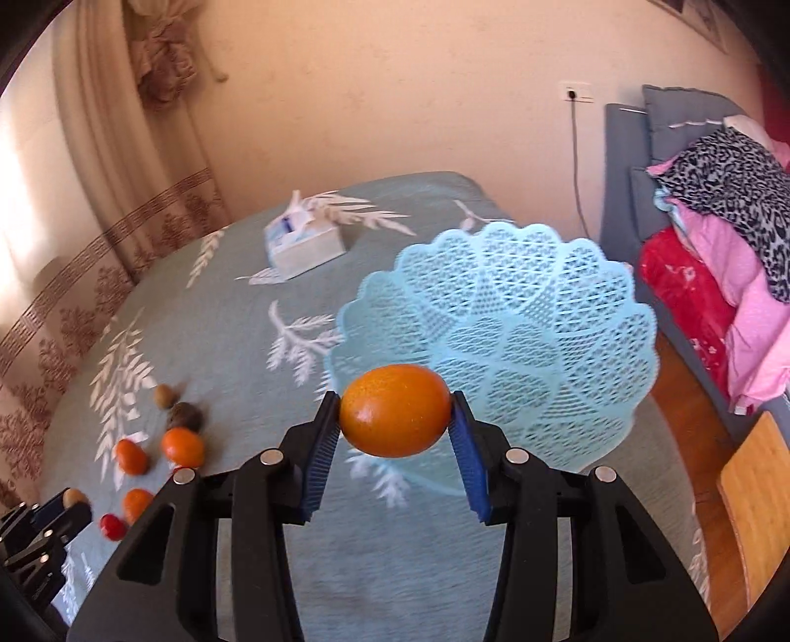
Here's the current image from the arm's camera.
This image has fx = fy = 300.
Quick one: the smooth oval orange at 395,410 or the lacy plastic basket at 519,316, which is farther out from the camera?
[A] the lacy plastic basket
[B] the smooth oval orange
A
Planning a pinch grasp on the smooth oval orange at 395,410: how wide is it?
[A] 0.07 m
[B] 0.01 m
[C] 0.02 m
[D] 0.04 m
D
